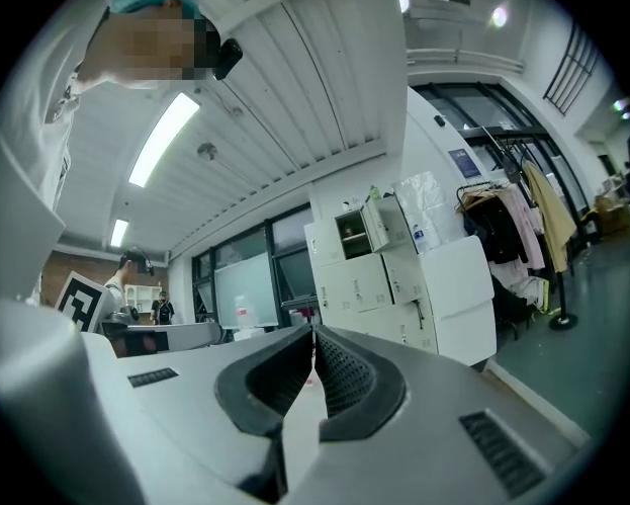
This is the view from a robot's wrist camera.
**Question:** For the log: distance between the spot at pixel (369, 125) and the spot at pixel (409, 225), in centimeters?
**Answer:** About 138.2 centimeters.

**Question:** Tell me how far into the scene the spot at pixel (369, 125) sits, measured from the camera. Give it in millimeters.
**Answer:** About 1506 millimeters.

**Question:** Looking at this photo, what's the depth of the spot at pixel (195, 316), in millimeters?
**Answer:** About 3007 millimeters.

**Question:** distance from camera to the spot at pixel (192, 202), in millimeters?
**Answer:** About 2074 millimeters.

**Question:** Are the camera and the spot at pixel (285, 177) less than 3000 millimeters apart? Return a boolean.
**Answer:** True

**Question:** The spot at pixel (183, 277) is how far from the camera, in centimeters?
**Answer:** About 304.9 centimeters.

